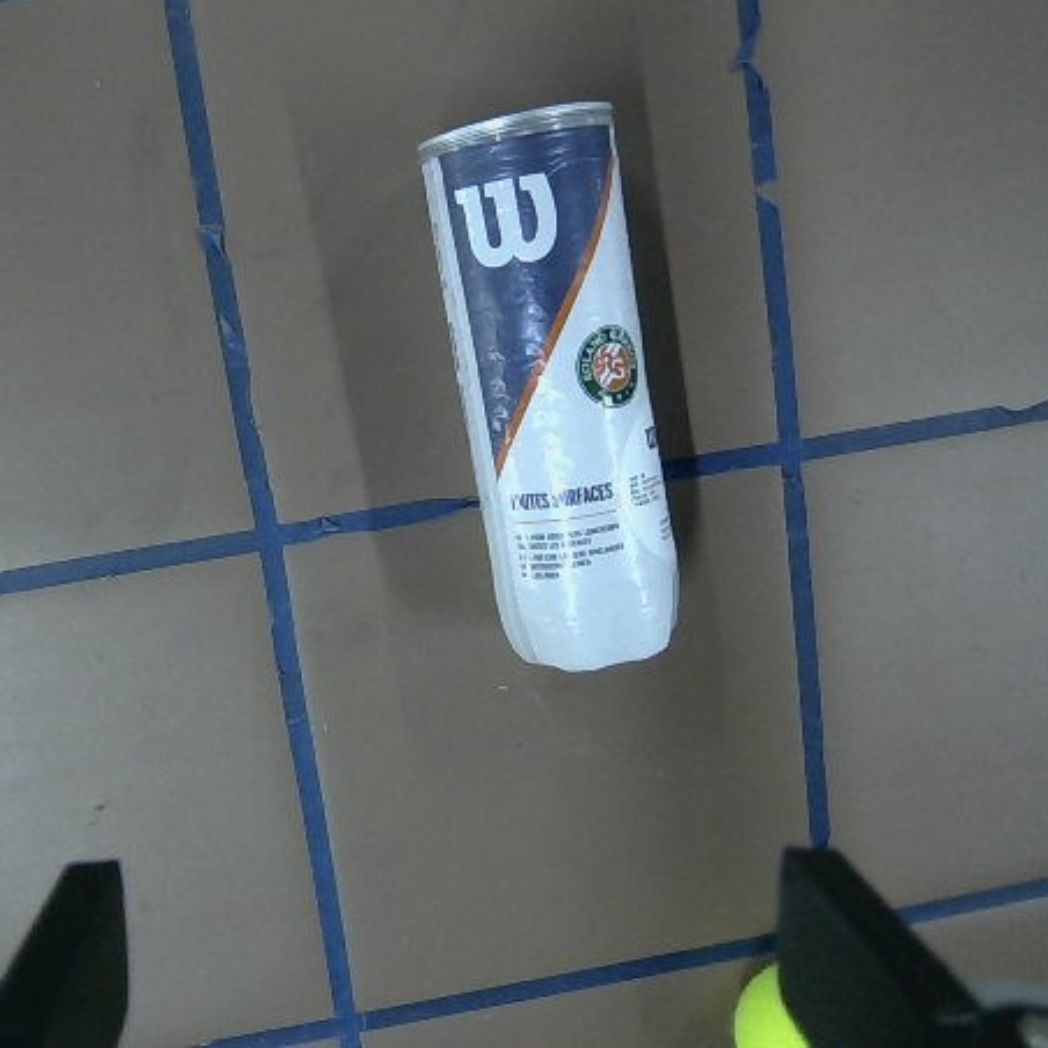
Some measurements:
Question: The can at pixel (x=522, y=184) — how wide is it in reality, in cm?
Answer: Roughly 7 cm.

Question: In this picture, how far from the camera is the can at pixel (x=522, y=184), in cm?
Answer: 39 cm or so.

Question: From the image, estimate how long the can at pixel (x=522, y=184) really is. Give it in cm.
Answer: Roughly 21 cm.

